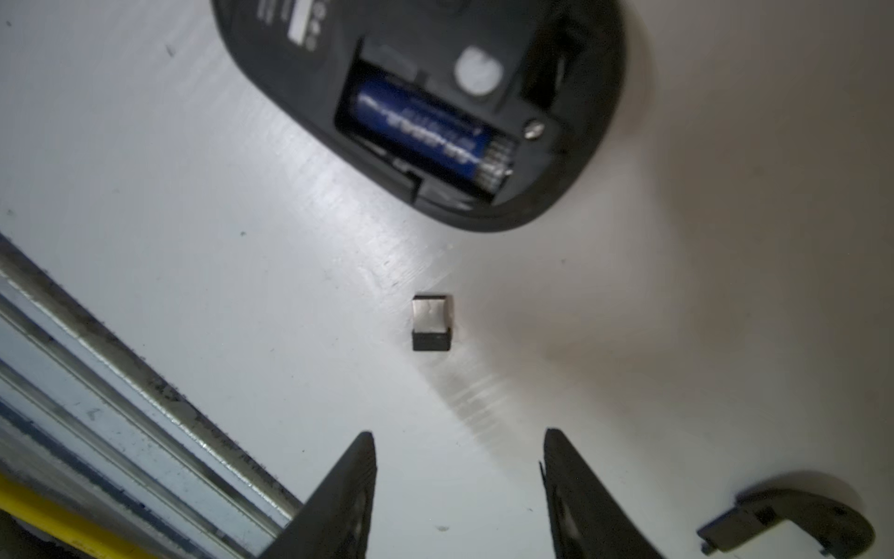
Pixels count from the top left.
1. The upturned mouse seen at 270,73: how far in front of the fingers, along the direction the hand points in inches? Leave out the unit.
1.0
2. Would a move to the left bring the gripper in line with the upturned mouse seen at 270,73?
yes
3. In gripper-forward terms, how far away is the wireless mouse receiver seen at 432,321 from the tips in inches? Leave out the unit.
1.3
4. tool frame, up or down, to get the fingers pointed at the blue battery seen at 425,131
up
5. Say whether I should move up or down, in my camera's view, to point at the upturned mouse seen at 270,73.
up
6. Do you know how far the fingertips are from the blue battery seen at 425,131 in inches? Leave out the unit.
3.4
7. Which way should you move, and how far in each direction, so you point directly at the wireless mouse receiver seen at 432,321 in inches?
left by 0.3, then up by 1.0
